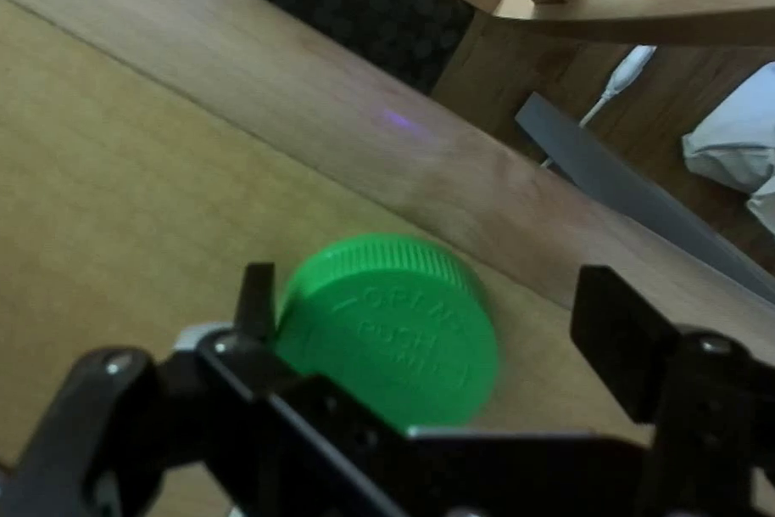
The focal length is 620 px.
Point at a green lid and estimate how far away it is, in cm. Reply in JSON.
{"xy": [391, 339], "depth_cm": 15.9}
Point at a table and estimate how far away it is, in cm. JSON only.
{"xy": [39, 160], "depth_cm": 16.1}
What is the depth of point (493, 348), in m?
0.161
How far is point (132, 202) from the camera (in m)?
0.166
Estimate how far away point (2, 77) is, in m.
0.153
